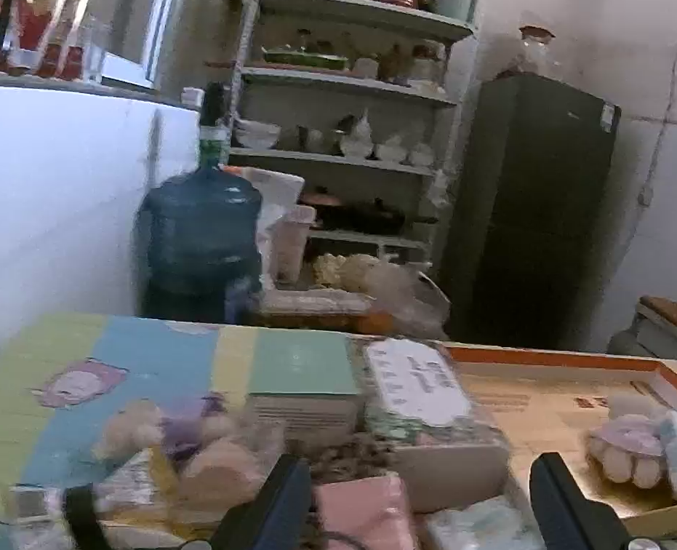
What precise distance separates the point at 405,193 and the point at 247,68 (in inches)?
39.41

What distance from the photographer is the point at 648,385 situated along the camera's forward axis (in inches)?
16.66

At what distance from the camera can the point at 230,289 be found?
3.189 ft

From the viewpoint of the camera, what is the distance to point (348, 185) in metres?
2.19

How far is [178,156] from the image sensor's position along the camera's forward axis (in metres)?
1.18

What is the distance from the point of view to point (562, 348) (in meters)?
2.15

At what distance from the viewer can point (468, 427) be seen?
23.7cm

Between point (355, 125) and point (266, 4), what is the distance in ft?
2.47

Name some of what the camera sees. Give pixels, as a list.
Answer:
- blue water jug (201, 234)

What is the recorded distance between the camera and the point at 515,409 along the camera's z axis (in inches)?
14.02

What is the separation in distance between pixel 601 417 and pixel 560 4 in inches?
104.27

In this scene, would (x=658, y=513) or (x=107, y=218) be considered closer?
(x=658, y=513)

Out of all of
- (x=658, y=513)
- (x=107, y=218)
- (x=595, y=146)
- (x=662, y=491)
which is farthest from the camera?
(x=595, y=146)

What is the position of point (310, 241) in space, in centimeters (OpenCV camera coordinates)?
(-13.1, -15.5, 204.2)

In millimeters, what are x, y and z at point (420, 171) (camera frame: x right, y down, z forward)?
(356, -474, 1967)

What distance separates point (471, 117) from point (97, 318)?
84.70 inches

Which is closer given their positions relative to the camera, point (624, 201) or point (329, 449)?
point (329, 449)

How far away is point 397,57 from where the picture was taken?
6.824ft
